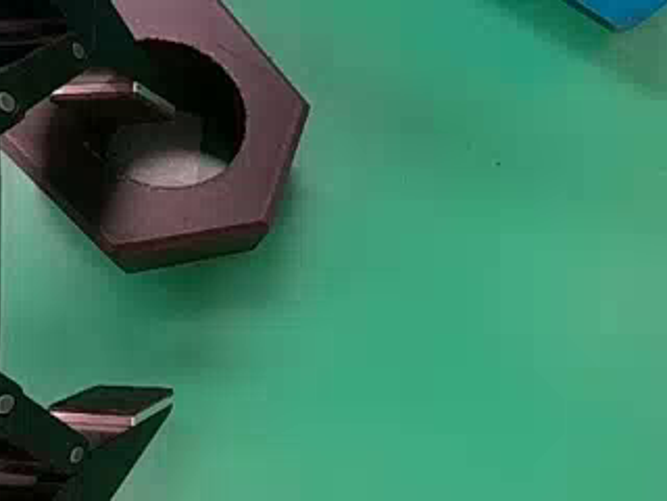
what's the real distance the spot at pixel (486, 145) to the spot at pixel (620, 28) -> 0.151 m
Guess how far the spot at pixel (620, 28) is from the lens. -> 0.292 m
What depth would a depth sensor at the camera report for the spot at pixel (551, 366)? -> 0.238 m
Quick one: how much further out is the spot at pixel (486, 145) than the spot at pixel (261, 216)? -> 0.097 m
